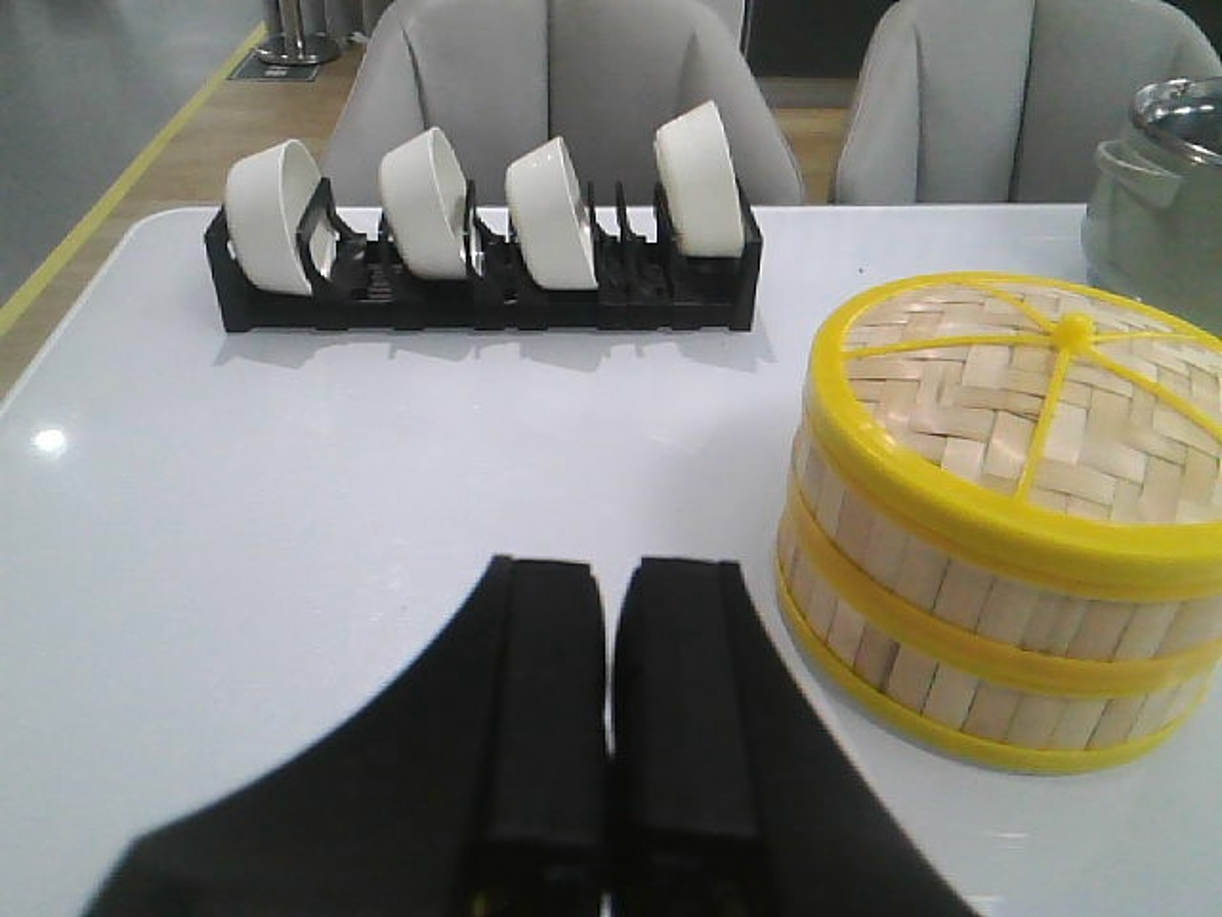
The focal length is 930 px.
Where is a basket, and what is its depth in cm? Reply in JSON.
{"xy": [999, 539], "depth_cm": 36.0}
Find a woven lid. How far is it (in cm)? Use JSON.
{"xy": [1033, 419], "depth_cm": 39.7}
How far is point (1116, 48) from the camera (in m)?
1.041
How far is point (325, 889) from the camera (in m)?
0.060
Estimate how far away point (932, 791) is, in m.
0.424
